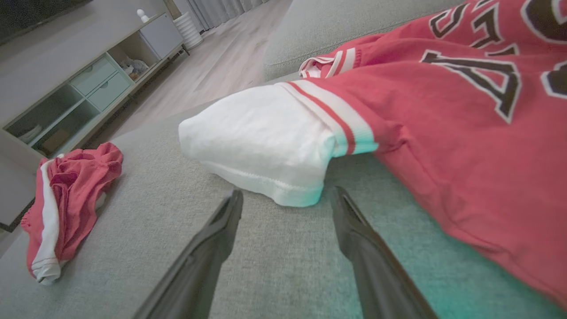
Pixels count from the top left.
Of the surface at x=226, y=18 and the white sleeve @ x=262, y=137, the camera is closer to the white sleeve @ x=262, y=137.
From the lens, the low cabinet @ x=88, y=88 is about 1645 mm away.
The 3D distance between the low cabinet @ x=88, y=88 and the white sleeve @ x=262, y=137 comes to 2244 mm.
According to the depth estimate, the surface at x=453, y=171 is 93 mm from the camera.
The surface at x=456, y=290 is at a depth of 83 mm.
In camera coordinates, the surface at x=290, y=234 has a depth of 126 mm.
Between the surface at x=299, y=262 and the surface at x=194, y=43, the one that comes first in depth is the surface at x=299, y=262.
